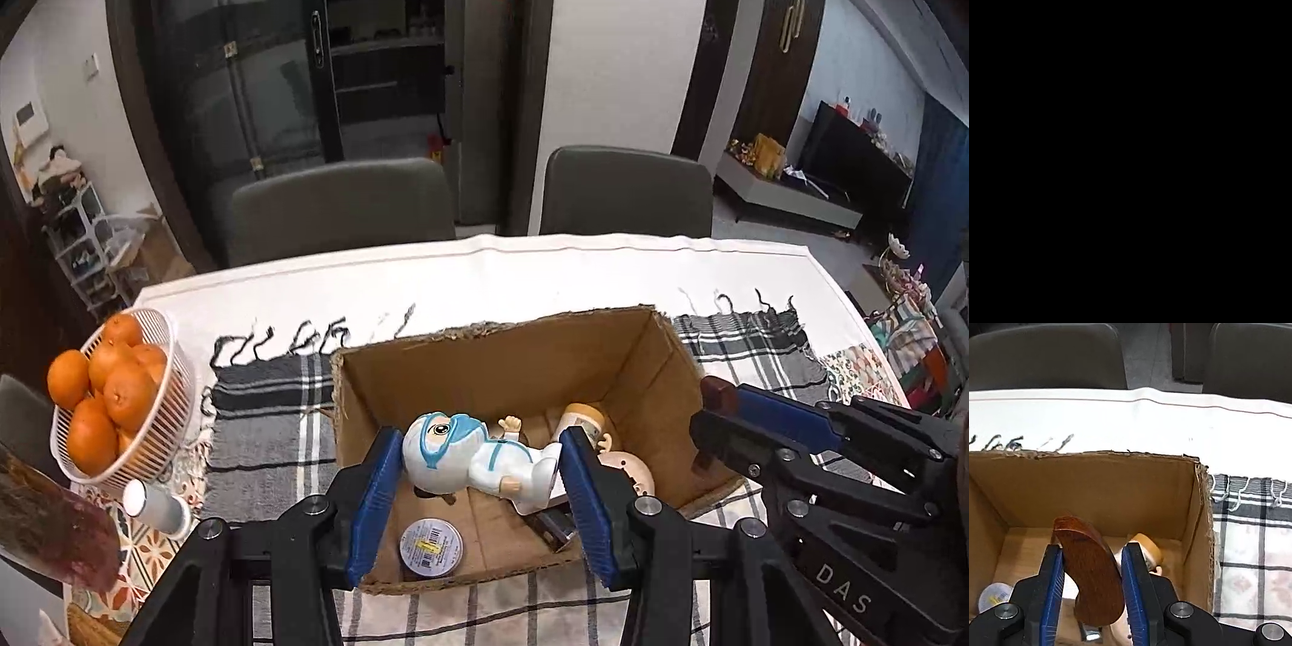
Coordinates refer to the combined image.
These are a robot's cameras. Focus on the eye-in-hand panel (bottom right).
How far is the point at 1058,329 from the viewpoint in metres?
0.517

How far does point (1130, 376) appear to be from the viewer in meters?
1.807

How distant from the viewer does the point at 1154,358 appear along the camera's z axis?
1917mm

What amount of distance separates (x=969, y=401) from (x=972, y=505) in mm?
395

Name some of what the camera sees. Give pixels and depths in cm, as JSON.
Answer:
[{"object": "box", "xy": [1077, 481], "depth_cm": 27.2}]

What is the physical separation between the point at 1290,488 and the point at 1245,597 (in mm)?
175

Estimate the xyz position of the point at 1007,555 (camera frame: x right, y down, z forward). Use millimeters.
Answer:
(-149, 90, 345)

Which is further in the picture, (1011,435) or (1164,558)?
(1011,435)

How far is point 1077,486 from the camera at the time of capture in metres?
0.279

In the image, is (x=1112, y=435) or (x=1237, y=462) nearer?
(x=1237, y=462)

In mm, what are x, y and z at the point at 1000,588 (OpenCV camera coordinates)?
(-139, 116, 296)

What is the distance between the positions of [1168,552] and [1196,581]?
106 millimetres

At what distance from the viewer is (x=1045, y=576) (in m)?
0.095

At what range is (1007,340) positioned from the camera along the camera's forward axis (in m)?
0.537

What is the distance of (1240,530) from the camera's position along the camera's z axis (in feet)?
1.181

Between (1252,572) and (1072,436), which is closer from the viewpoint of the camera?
(1252,572)

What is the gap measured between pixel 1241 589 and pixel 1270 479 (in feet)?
0.542

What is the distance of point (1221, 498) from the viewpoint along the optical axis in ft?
1.275
